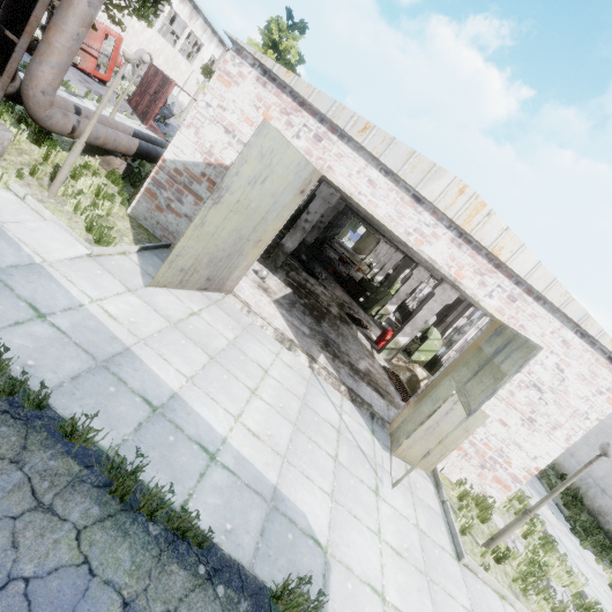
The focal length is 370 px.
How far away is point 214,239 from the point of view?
25.1ft

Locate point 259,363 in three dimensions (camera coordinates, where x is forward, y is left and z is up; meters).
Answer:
(8.06, 1.01, -1.22)

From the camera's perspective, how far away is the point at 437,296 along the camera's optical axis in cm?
1445

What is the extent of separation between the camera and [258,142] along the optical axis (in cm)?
655

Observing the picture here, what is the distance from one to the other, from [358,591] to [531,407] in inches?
265

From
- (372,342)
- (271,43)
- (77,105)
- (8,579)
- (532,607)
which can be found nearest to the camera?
(8,579)

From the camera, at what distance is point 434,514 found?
8.00 meters

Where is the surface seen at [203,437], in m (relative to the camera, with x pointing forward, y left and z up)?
(5.25, 1.43, -1.83)

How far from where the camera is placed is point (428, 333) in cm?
1796

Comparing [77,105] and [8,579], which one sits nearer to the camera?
[8,579]

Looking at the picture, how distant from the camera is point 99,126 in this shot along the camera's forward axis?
960 cm

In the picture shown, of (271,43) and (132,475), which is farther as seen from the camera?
(271,43)

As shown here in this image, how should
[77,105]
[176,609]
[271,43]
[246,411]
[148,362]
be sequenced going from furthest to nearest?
[271,43], [77,105], [246,411], [148,362], [176,609]

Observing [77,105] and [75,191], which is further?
[77,105]

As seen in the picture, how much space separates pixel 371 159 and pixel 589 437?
21.5 m

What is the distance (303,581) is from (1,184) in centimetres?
817

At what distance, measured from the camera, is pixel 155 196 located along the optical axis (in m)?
9.55

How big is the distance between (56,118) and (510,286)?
36.7 ft

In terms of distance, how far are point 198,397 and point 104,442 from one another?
1751 mm

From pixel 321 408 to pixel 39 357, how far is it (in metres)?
5.54

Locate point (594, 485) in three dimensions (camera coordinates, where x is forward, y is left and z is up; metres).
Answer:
(18.89, -14.37, -8.91)

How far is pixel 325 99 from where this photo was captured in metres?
8.26

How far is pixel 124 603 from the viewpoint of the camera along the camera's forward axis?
3.17m
